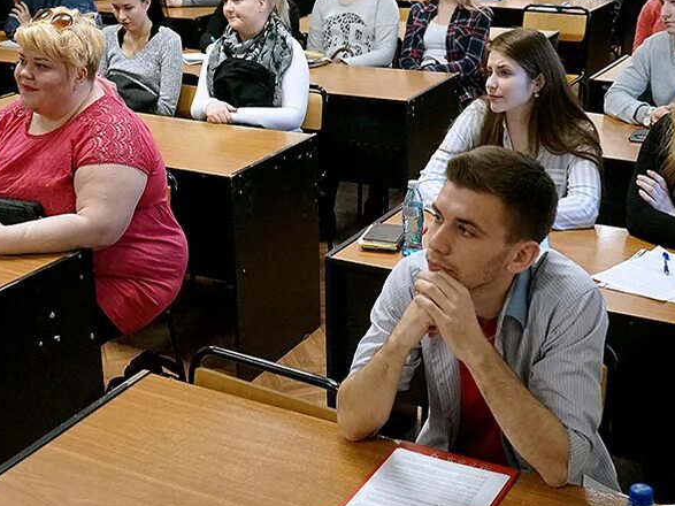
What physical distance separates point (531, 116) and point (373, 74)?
2.01m

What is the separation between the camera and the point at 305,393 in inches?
150

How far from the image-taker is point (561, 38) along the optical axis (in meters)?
6.96

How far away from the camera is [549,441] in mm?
1806

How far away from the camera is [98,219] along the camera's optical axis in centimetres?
285

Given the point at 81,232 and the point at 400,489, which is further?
the point at 81,232

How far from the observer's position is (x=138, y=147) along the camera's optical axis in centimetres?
296

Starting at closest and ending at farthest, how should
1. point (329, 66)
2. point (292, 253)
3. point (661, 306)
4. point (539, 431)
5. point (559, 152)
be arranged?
point (539, 431) → point (661, 306) → point (559, 152) → point (292, 253) → point (329, 66)

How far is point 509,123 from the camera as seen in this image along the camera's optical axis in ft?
10.8

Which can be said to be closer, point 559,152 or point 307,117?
point 559,152

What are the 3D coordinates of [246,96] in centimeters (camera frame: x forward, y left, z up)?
(425, 38, 65)

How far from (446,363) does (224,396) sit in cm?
48

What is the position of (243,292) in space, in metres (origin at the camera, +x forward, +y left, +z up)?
(3.77, 0.35, -0.15)

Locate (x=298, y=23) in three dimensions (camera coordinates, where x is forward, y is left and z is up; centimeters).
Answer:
(681, 26, 153)

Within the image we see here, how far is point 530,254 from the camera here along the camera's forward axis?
1.91 metres

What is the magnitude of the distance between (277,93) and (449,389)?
247cm

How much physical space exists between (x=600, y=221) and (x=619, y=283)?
130cm

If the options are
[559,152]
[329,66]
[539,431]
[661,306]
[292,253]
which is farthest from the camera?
[329,66]

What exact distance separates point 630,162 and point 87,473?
8.52 feet

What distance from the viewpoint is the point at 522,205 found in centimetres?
186

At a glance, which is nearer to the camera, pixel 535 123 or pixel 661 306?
pixel 661 306

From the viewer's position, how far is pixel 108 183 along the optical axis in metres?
2.86

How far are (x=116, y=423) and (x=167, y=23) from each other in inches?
223
